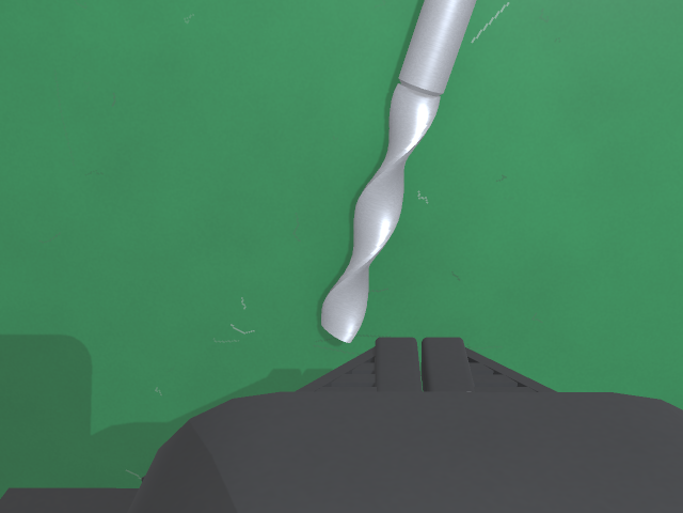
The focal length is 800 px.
Prompt: Tell me the distance between the camera and the spot at pixel 641,203. Answer in a sentence.
Response: From the viewpoint of this photo, the spot at pixel 641,203 is 0.199 m away.

Prompt: From where this photo was taken, how far away is the spot at pixel 75,152? Answer in a sentence.
Response: In this image, the depth of the spot at pixel 75,152 is roughly 0.201 m.

Prompt: what depth is the spot at pixel 191,13 at
Answer in a sentence.
Response: The camera is separated from the spot at pixel 191,13 by 0.189 m.

Prompt: Compute the depth of the spot at pixel 273,323 in camera coordinates. Answer in a sentence.
Response: The camera is separated from the spot at pixel 273,323 by 0.214 m.

